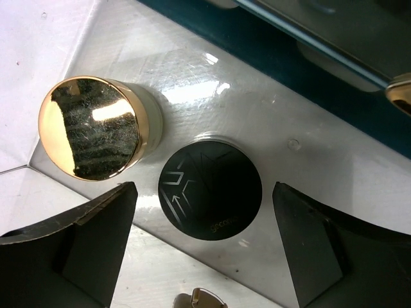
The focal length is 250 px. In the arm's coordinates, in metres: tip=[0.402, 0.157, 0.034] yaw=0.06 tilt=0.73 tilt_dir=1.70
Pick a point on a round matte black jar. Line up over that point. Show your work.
Round matte black jar: at (210, 188)
Where the gripper would land: (203, 188)
Gap right in the picture ~ 0.004 m
Gap up in the picture ~ 0.000 m
Picture right, in the arm's axes = (cos(yaw), sin(yaw)) = (cos(0.06), sin(0.06)) = (0.998, 0.060)
Picture up, in the arm's axes = (-sin(yaw), cos(yaw)) = (-0.060, 0.998)
Move = gap right * picture right + gap up * picture up = 0.004 * (0.998, 0.060) + 0.000 * (-0.060, 0.998) = (0.004, 0.000) m
Goal = tip + move = (0.402, 0.157) + (0.004, 0.000) = (0.406, 0.157) m
Length of the move = sqrt(0.004**2 + 0.000**2) = 0.004 m
Lined up to begin with (within 0.02 m)? 0.004 < 0.02, so yes
